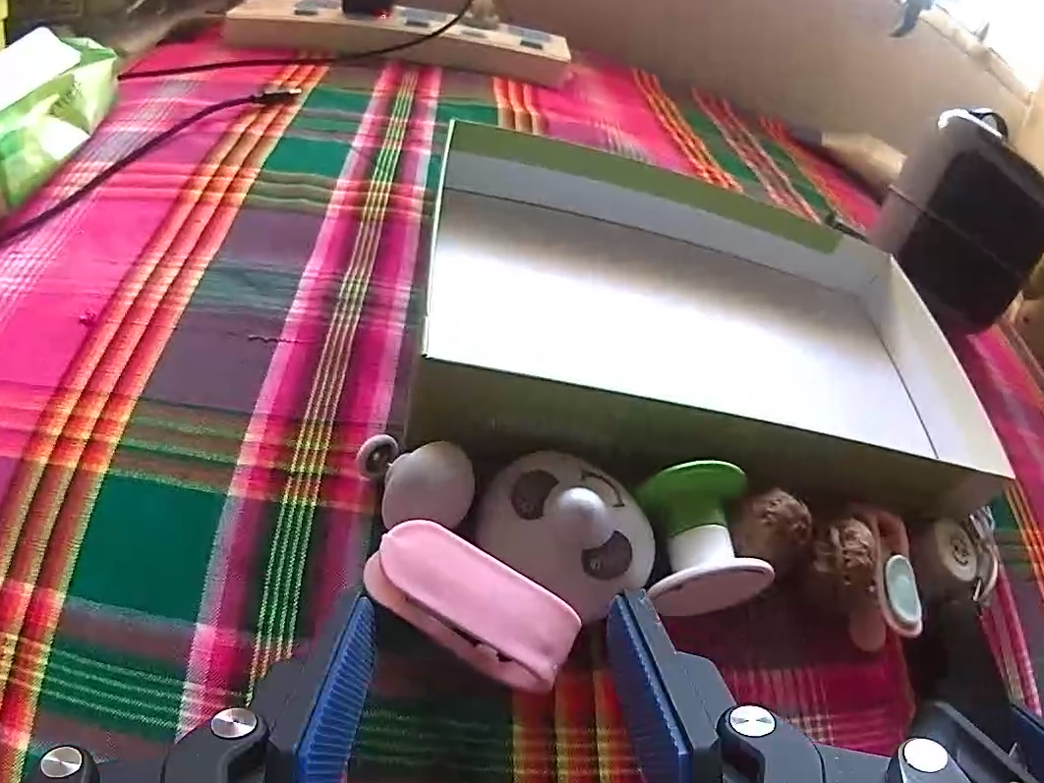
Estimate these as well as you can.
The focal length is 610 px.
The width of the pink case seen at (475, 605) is 0.02 m.
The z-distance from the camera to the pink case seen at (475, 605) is 0.12 m.
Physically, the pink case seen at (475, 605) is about 0.05 m in length.
